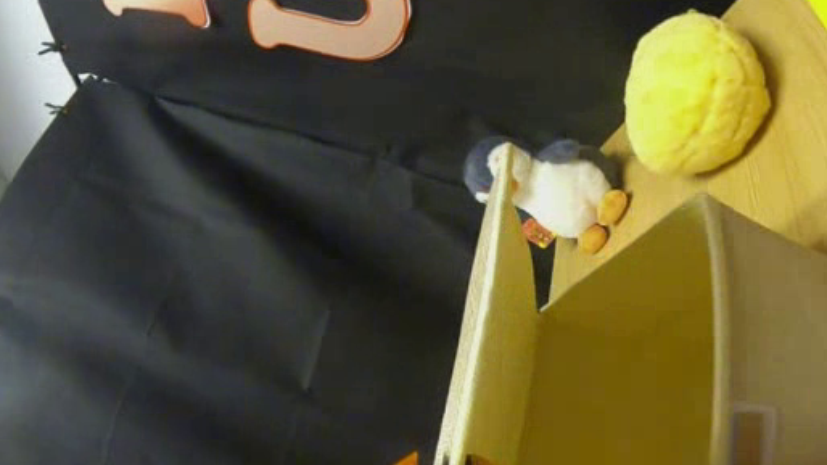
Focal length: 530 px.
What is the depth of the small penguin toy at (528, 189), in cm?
69.6
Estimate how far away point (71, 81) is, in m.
1.158
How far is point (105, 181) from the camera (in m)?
1.016
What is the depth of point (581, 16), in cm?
68.7
